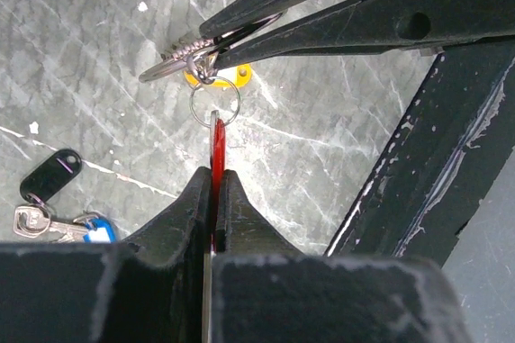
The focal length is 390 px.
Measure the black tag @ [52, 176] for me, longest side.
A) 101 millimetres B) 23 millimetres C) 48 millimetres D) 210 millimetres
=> C
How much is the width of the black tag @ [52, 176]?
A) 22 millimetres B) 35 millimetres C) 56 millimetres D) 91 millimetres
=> A
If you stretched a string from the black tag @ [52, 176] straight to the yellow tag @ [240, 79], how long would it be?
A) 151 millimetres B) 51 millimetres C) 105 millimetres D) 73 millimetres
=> A
